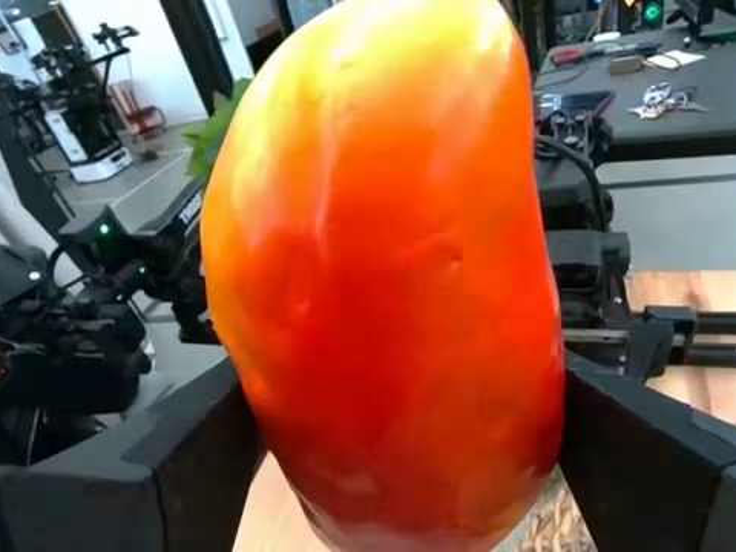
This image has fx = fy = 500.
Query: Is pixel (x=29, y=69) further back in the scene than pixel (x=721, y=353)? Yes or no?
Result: yes
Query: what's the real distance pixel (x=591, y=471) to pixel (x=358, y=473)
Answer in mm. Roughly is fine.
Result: Approximately 41 mm.
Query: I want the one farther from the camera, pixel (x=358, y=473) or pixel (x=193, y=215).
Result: That would be pixel (x=193, y=215).
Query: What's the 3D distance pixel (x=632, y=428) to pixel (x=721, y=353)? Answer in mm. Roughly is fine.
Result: Looks like 604 mm.
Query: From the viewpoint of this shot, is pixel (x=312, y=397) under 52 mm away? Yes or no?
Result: no
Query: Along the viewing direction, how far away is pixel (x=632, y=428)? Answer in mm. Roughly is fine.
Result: Estimated at 75 mm.
